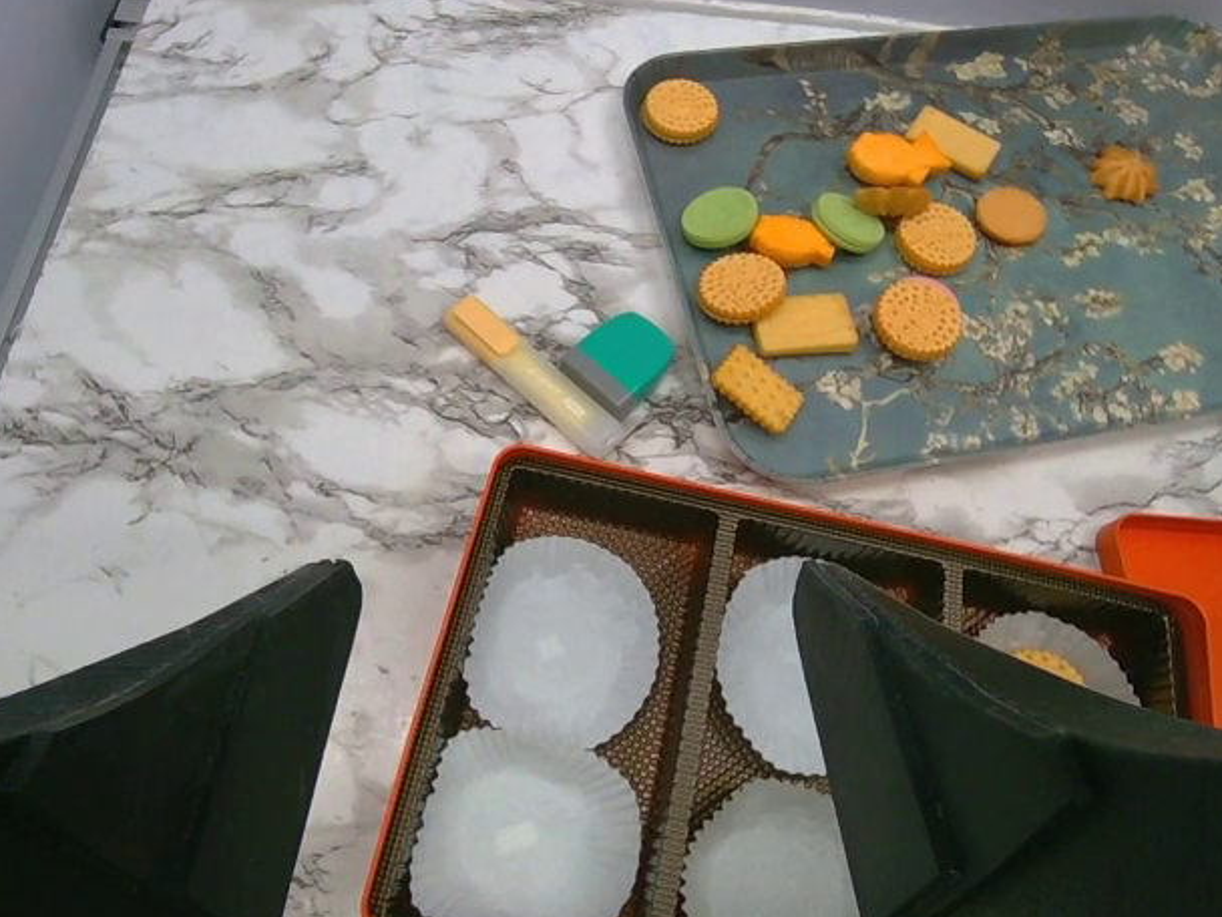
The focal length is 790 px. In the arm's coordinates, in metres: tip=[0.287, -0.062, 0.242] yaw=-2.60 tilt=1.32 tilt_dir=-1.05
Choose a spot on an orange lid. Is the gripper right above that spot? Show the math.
Orange lid: at (1190, 558)
Going straight down, the gripper lands at: (557, 734)
Offset right in the image: about 0.331 m
Offset up in the image: about 0.093 m
Image right, in the arm's axes = (cos(yaw), sin(yaw)) = (cos(-2.60), sin(-2.60)) = (-0.857, -0.516)
Image up, in the arm's axes = (-sin(yaw), cos(yaw)) = (0.516, -0.857)
Move = offset right * image right + offset up * image up = 0.331 * (-0.857, -0.516) + 0.093 * (0.516, -0.857) = (-0.236, -0.250) m
Goal = tip + move = (0.287, -0.062) + (-0.236, -0.250) = (0.051, -0.312) m
Length of the move = sqrt((-0.236)^2 + (-0.250)^2) = 0.344 m
Lined up (within 0.02 m)? 0.344 >= 0.02, so no
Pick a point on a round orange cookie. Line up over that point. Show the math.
Round orange cookie: at (935, 240)
Going straight down, the gripper lands at: (557, 734)
Offset right in the image: about 0.216 m
Offset up in the image: about 0.279 m
Image right, in the arm's axes = (cos(yaw), sin(yaw)) = (cos(-2.60), sin(-2.60)) = (-0.857, -0.516)
Image up, in the arm's axes = (-sin(yaw), cos(yaw)) = (0.516, -0.857)
Move = offset right * image right + offset up * image up = 0.216 * (-0.857, -0.516) + 0.279 * (0.516, -0.857) = (-0.041, -0.351) m
Goal = tip + move = (0.287, -0.062) + (-0.041, -0.351) = (0.246, -0.413) m
Length of the move = sqrt((-0.041)^2 + (-0.351)^2) = 0.353 m
Lined up to begin with (within 0.02 m)? 0.353 >= 0.02, so no
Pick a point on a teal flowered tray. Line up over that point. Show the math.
Teal flowered tray: at (1106, 326)
Going straight down, the gripper lands at: (557, 734)
Offset right in the image: about 0.319 m
Offset up in the image: about 0.233 m
Image right, in the arm's axes = (cos(yaw), sin(yaw)) = (cos(-2.60), sin(-2.60)) = (-0.857, -0.516)
Image up, in the arm's axes = (-sin(yaw), cos(yaw)) = (0.516, -0.857)
Move = offset right * image right + offset up * image up = 0.319 * (-0.857, -0.516) + 0.233 * (0.516, -0.857) = (-0.153, -0.364) m
Goal = tip + move = (0.287, -0.062) + (-0.153, -0.364) = (0.134, -0.426) m
Length of the move = sqrt((-0.153)^2 + (-0.364)^2) = 0.395 m
Lined up to begin with (within 0.02 m)? 0.395 >= 0.02, so no
